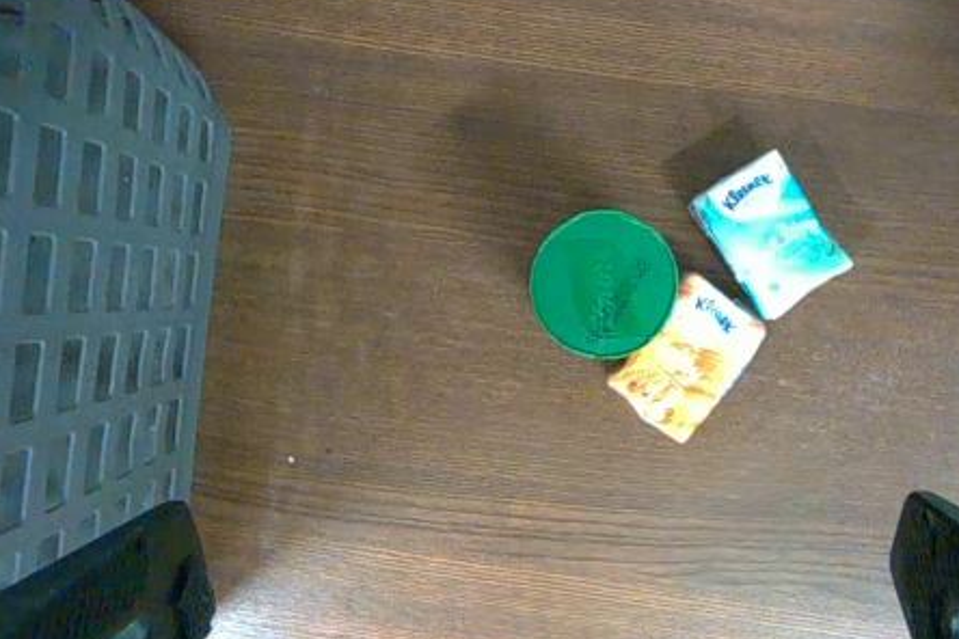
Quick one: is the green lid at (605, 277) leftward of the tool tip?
nope

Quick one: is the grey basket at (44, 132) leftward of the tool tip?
yep

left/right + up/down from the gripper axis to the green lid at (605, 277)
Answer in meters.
0.023 to the right, 0.060 down

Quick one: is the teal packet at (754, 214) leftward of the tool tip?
nope

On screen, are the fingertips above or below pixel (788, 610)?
above

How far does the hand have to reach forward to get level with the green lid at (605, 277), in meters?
0.210

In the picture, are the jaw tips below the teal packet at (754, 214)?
yep

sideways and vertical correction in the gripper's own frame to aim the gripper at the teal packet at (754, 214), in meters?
0.103 to the right, 0.052 down

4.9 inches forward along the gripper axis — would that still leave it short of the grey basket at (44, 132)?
yep

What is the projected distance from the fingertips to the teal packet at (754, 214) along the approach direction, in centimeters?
27.1

